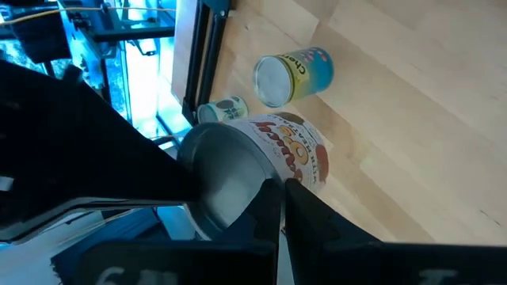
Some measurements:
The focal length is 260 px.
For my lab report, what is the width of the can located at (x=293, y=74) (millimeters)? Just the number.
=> 61
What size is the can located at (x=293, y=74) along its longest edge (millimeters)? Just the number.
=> 117
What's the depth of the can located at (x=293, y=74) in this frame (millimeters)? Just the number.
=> 320
